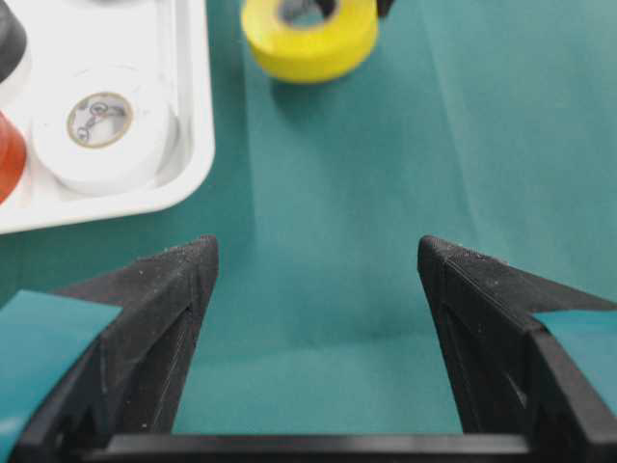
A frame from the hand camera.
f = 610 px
Q1. Need depth of the white roll at column 101, row 121 from the camera. Use meters.
A1. about 0.331 m

Q2. What is the distance between the camera and the yellow roll at column 309, row 33, in meters?
A2. about 0.289 m

Q3. Next, the distance between the point at column 384, row 335 and the white roll at column 101, row 121. Use meters.
A3. about 0.188 m

Q4. Give me the depth of the point at column 565, row 340. Use meters.
A4. about 0.080 m

Q5. The point at column 336, row 251 or the point at column 50, row 21: which one is nearer the camera?
A5. the point at column 336, row 251

Q6. Please estimate how far the point at column 336, row 251 lies from the yellow roll at column 309, row 33. Use meters.
A6. about 0.104 m

